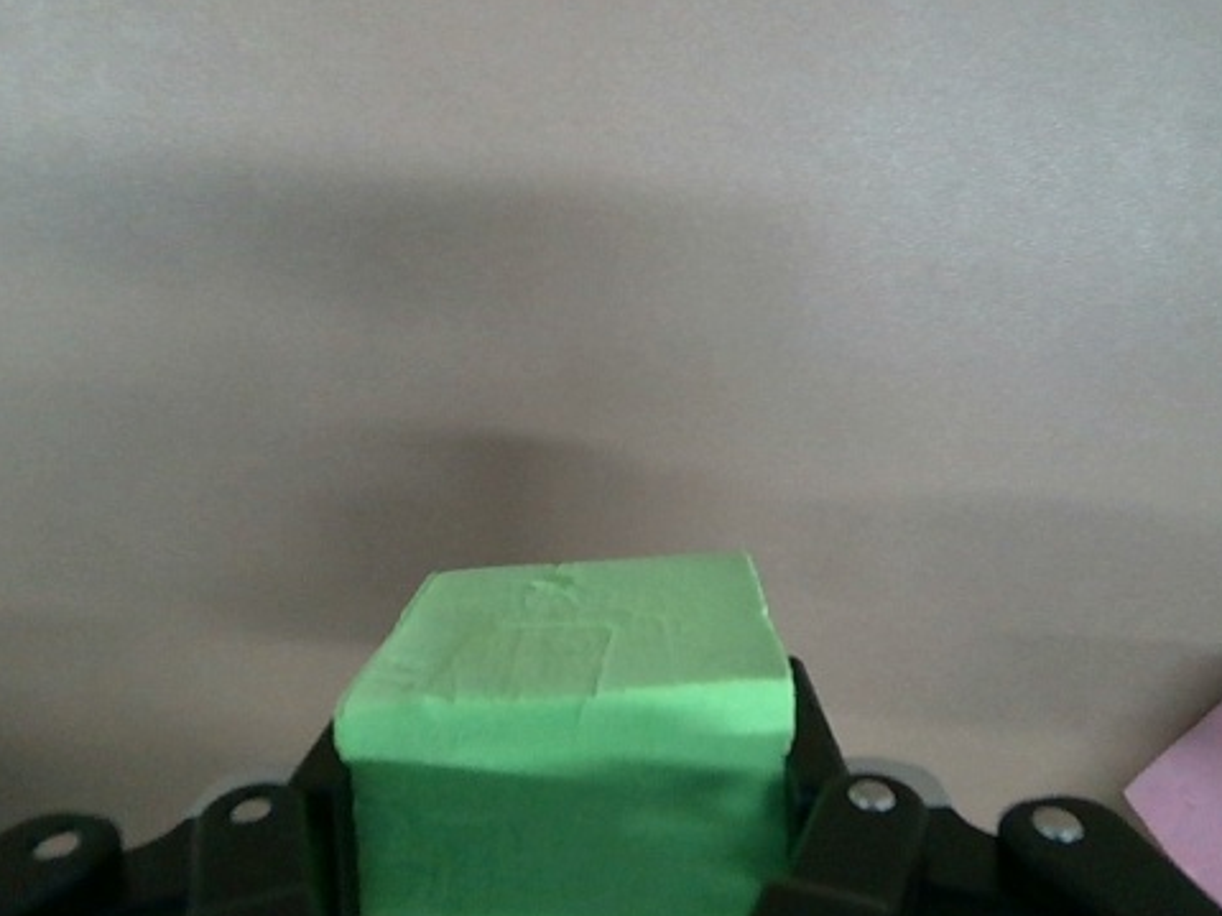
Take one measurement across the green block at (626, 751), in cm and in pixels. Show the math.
Physical size: about 5.6 cm
Endpoints: (340, 751), (784, 751)
Size in the image = 784 - 340 = 444 px
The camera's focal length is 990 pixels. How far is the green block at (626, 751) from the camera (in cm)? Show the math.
Depth = focal length * physical size / size in the image = 990 * 5.6 / 444 = 12.5 cm
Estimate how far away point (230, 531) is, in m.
0.291
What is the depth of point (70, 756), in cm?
30.4
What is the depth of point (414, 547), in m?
0.288
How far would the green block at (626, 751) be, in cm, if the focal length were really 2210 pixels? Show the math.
Depth = focal length * physical size / size in the image = 2210 * 5.6 / 444 = 27.9 cm
